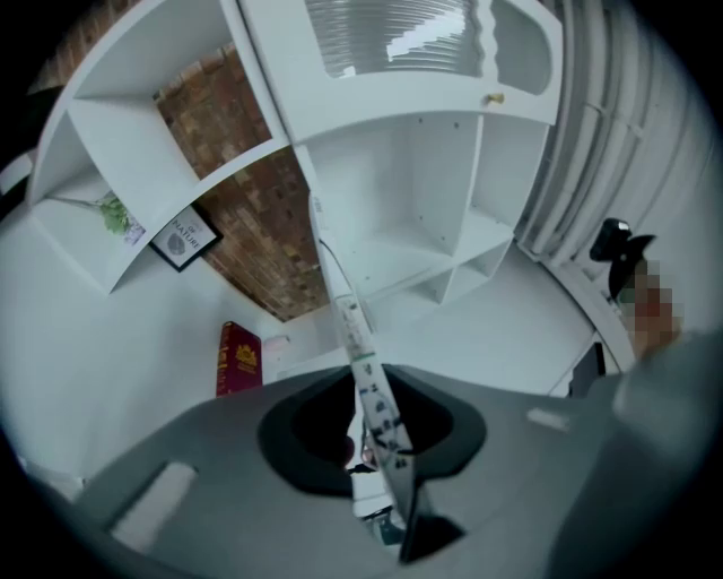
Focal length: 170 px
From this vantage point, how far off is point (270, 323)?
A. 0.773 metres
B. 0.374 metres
A
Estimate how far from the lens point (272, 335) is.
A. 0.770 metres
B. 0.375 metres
A
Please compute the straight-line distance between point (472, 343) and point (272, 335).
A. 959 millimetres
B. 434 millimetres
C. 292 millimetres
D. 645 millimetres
A
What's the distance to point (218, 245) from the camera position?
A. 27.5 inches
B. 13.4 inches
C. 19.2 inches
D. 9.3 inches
C
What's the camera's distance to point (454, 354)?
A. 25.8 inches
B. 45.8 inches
A
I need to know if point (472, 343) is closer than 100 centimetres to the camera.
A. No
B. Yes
B
